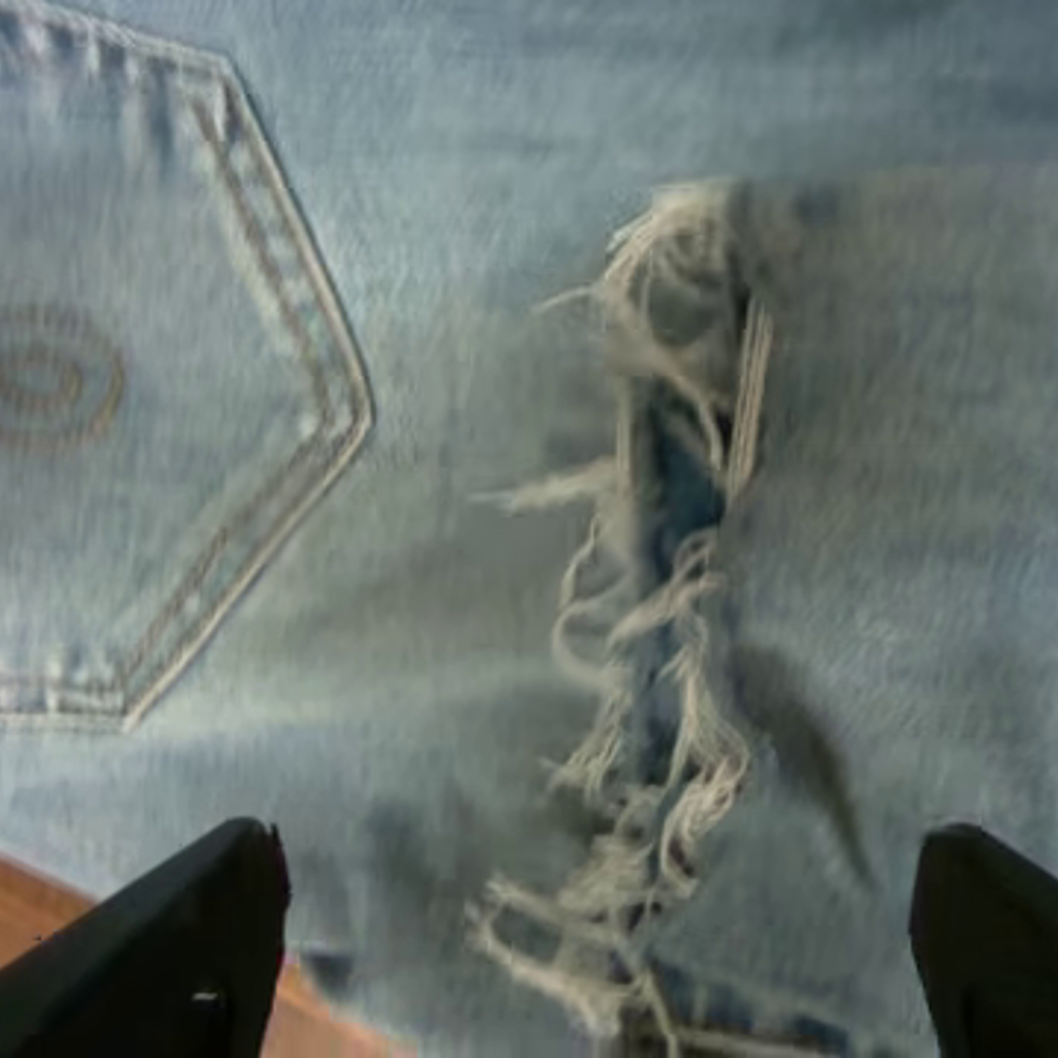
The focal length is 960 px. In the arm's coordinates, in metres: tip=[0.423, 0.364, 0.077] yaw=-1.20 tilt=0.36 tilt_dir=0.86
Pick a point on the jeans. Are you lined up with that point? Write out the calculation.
Jeans: at (974, 465)
Going straight down, the gripper lands at: (660, 702)
Offset right in the picture: about 0.046 m
Offset up in the picture: about 0.038 m
Picture right, in the arm's axes = (cos(yaw), sin(yaw)) = (cos(-1.20), sin(-1.20)) = (0.362, -0.932)
Picture up, in the arm's axes = (-sin(yaw), cos(yaw)) = (0.932, 0.362)
Move = offset right * picture right + offset up * picture up = 0.046 * (0.362, -0.932) + 0.038 * (0.932, 0.362) = (0.052, -0.029) m
Target = tip + move = (0.423, 0.364) + (0.052, -0.029) = (0.475, 0.335) m
Distance to move = sqrt(0.052^2 + (-0.029)^2) = 0.060 m
Lined up (within 0.02 m)? 0.060 >= 0.02, so no
